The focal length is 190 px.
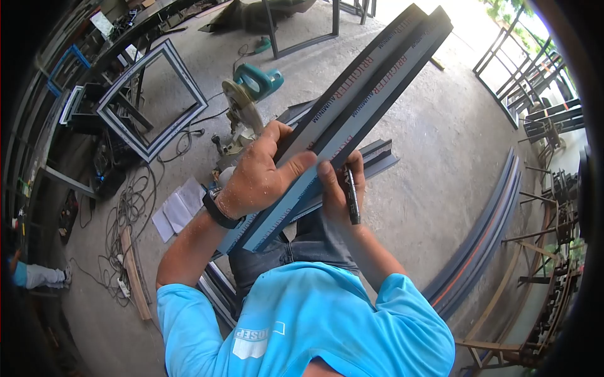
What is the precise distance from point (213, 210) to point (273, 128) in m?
0.133

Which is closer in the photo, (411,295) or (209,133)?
(411,295)

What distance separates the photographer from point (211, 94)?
111.4 cm

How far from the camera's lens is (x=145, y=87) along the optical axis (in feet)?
3.865

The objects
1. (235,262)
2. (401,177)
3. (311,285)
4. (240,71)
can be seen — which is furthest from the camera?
(401,177)

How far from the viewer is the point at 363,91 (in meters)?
0.221

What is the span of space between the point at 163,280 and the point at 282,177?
0.855 feet

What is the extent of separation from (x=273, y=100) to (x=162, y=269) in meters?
1.113

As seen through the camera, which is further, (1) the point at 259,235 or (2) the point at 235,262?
(2) the point at 235,262

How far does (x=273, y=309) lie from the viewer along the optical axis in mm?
287

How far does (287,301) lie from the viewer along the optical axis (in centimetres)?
31.2

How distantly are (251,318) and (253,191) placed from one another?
21.1 centimetres

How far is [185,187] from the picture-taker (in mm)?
926

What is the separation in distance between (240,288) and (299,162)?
0.421 metres

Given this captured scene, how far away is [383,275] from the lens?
33.6 cm

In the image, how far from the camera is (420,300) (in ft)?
0.844

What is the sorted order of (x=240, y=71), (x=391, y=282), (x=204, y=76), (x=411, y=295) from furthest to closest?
1. (x=204, y=76)
2. (x=240, y=71)
3. (x=391, y=282)
4. (x=411, y=295)

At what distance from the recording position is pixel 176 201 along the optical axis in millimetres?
896

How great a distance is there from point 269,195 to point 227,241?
0.174 metres

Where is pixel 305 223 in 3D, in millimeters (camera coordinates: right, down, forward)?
(22, 83, 528)

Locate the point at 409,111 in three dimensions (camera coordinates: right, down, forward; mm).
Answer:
(754, -557, 1061)

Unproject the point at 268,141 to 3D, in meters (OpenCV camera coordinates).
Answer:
(-0.036, -0.066, 0.237)

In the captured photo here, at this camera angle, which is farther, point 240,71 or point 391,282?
point 240,71
